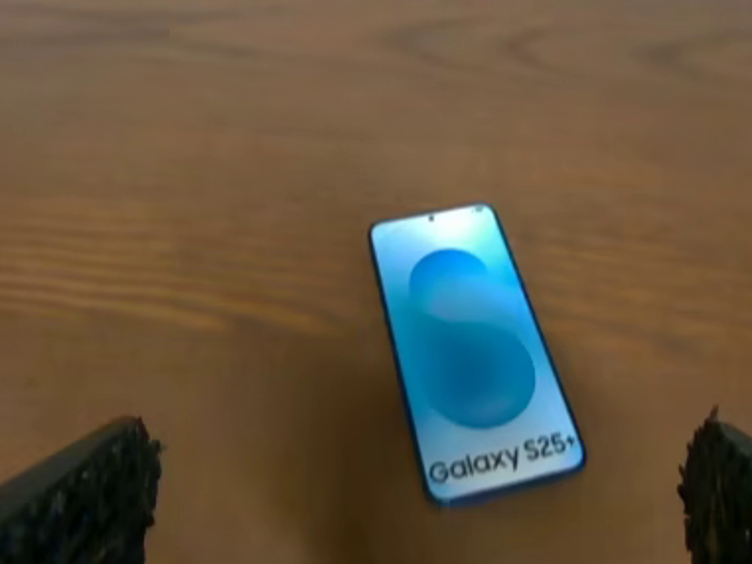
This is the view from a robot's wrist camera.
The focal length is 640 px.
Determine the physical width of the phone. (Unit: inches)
2.9
